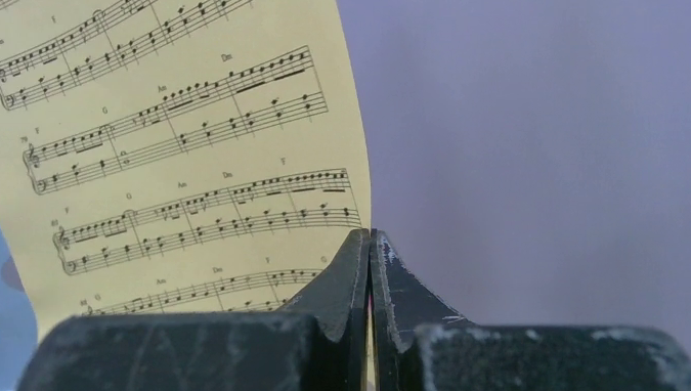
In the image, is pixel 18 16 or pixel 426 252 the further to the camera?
pixel 426 252

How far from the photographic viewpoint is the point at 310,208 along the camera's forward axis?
0.560 ft

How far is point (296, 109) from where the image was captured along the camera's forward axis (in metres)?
0.161

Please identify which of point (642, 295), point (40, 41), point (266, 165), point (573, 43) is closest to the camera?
point (266, 165)

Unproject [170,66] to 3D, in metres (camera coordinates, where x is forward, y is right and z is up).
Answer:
(0.181, -0.070, 0.052)

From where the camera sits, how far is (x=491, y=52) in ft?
0.825

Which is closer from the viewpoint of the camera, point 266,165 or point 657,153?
point 266,165

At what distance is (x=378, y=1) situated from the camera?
0.254 m

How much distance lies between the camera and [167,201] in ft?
0.659

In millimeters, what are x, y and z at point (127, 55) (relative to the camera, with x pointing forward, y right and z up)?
(188, -90, 58)

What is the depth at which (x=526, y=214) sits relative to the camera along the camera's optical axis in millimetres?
266

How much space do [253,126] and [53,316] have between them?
15.5 centimetres

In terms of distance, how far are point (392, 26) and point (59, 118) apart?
17.6 cm

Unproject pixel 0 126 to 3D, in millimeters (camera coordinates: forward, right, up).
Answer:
(219, -164, 33)

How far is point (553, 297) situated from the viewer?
0.892ft

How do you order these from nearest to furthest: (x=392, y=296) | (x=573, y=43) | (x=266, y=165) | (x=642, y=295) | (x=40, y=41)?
(x=392, y=296), (x=266, y=165), (x=40, y=41), (x=573, y=43), (x=642, y=295)

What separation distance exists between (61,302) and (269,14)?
7.08 inches

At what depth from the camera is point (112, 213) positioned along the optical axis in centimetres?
21.2

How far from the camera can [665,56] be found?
229 millimetres

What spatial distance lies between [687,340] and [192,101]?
0.314m

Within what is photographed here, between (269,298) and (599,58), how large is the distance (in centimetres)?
22.0

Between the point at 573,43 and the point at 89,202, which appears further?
the point at 573,43

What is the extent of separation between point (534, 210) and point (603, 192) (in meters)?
0.041
